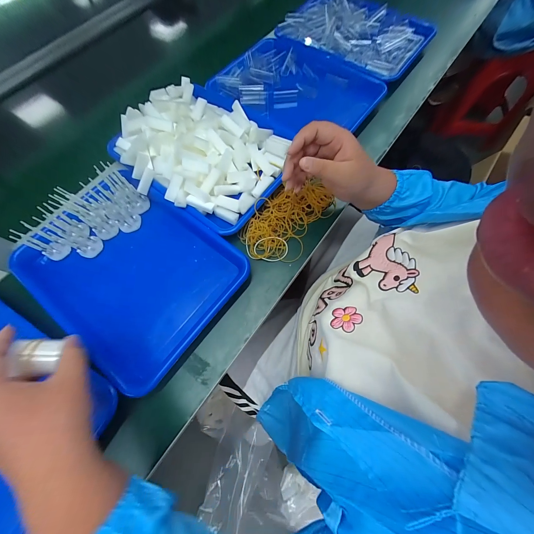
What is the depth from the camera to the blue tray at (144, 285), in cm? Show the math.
Edges: (19, 246), (155, 388)
True size parallel to the image plane ≈ 32.6 cm
Apparent size = √((155 − 19)² + (388 − 246)²) = 197 px
Focal length ≈ 230 px
Distance = focal length × true size / apparent size = 230 × 32.6 / 197 = 38.1 cm
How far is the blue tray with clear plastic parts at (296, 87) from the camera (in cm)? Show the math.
Edges: (237, 59), (360, 124)
True size parallel to the image plane ≈ 31.9 cm
Apparent size = √((360 − 237)² + (124 − 59)²) = 139 px
Distance = focal length × true size / apparent size = 230 × 31.9 / 139 = 52.8 cm
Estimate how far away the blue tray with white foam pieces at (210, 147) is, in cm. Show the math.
Edges: (126, 109), (273, 190)
True size parallel to the image plane ≈ 31.3 cm
Apparent size = √((273 − 126)² + (190 − 109)²) = 168 px
Distance = focal length × true size / apparent size = 230 × 31.3 / 168 = 42.9 cm
